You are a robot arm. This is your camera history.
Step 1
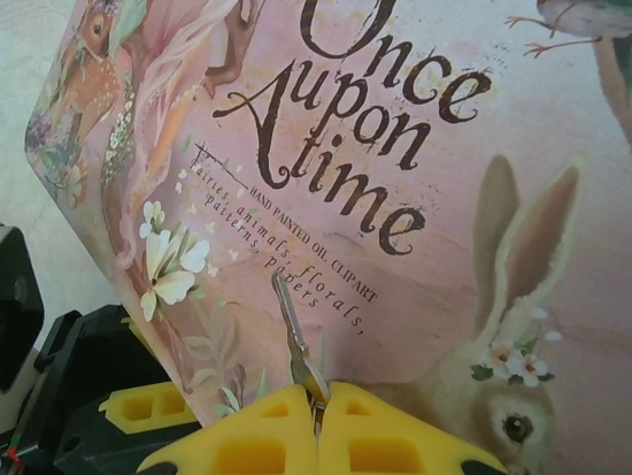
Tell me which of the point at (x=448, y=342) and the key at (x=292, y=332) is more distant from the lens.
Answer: key at (x=292, y=332)
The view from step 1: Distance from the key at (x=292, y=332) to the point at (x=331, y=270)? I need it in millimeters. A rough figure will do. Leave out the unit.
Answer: 18
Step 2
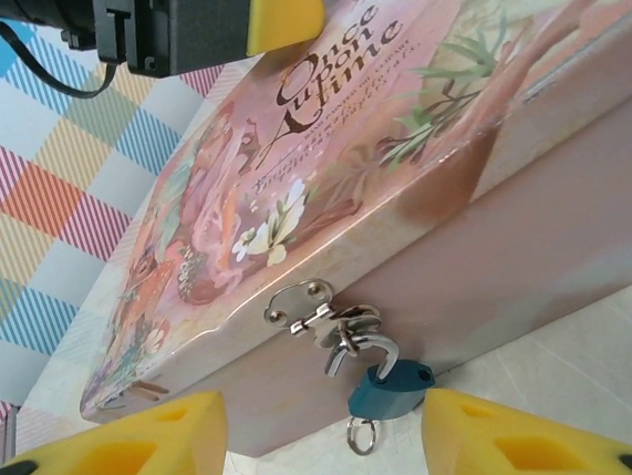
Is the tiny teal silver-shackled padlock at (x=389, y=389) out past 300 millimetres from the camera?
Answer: Nope.
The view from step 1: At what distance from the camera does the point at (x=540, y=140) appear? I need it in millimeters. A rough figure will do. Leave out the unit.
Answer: 78
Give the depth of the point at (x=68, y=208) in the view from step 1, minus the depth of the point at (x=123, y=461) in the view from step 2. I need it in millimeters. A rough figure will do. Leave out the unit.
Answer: 101
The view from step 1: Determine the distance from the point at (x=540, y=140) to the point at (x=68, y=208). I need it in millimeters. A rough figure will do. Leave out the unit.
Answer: 165
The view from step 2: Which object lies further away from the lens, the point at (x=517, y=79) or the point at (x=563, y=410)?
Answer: point at (x=563, y=410)
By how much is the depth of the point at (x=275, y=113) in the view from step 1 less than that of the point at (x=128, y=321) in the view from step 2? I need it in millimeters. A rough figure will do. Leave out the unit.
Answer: 72
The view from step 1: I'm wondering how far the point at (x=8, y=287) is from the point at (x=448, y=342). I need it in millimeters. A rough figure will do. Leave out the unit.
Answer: 140
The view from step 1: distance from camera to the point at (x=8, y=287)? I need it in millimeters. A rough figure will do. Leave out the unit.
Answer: 145
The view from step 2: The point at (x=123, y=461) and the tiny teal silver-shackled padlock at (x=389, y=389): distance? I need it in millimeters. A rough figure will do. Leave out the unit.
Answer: 92
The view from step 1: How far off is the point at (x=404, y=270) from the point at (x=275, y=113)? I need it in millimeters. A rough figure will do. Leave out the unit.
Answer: 54
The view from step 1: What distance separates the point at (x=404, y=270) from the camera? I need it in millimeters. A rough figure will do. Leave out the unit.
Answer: 91
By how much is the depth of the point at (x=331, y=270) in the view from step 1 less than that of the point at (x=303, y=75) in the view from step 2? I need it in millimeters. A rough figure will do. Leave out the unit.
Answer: 87
